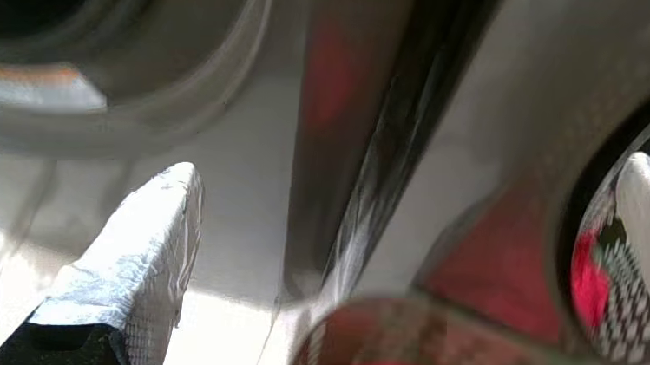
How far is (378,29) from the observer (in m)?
0.29

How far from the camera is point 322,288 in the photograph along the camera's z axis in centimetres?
69.5

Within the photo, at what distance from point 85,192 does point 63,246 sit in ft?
0.67

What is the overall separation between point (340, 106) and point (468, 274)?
0.15 m

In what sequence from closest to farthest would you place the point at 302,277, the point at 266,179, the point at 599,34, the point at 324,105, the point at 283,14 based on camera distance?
the point at 599,34 → the point at 283,14 → the point at 324,105 → the point at 266,179 → the point at 302,277

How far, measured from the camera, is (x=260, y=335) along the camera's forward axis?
70.0 centimetres

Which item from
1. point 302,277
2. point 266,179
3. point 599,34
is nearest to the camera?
point 599,34

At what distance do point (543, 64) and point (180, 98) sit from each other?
244mm

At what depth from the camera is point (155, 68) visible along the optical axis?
389 millimetres

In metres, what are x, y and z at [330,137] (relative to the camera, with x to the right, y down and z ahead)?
(0.004, -0.029, 0.369)

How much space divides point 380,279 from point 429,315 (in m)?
0.06

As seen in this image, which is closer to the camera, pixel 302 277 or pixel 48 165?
pixel 48 165

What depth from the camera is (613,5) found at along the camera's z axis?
0.19 meters

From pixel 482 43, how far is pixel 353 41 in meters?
0.07

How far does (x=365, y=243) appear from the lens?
498 mm

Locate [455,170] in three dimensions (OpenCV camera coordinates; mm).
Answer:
(75, -7, 321)

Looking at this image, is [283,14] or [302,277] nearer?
[283,14]

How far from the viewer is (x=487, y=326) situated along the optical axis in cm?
42.9

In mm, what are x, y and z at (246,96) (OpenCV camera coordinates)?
(-45, -51, 338)

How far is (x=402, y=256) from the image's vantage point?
1.438 feet

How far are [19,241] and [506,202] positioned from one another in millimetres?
633

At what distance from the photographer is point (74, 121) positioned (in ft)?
1.48

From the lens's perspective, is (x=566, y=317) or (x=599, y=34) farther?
(x=566, y=317)
